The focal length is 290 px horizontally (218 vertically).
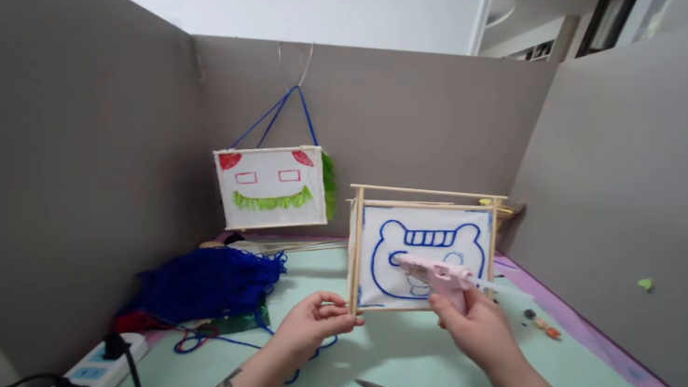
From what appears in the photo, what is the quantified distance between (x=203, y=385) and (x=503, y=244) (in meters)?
0.736

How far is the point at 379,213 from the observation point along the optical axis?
40.0 cm

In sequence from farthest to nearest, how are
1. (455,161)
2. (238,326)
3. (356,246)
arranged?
(455,161)
(238,326)
(356,246)

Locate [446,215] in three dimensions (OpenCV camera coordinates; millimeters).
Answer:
(146, 42, 407)

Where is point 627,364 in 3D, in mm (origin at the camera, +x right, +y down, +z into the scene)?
(427, 342, 394)

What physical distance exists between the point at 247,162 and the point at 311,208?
0.161 metres

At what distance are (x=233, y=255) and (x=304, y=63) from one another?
0.533 metres

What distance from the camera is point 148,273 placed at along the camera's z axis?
1.621 ft

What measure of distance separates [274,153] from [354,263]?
314 mm

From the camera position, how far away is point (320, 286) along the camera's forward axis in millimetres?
578

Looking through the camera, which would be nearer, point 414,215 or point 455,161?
point 414,215

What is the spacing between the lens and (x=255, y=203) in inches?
22.18

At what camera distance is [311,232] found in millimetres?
821

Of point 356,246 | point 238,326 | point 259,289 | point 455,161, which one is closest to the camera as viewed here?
point 356,246

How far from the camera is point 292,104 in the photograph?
2.196ft

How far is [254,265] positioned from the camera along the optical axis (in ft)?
1.678

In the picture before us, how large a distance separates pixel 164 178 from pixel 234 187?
0.197 meters

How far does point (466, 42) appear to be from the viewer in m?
2.054

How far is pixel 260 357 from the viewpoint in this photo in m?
0.308

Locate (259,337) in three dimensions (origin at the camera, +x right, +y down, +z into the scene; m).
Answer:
(-0.127, 0.289, 0.422)

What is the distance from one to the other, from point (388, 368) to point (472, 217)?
0.992ft

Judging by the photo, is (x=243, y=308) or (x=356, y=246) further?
(x=243, y=308)

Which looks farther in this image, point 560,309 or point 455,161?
point 455,161
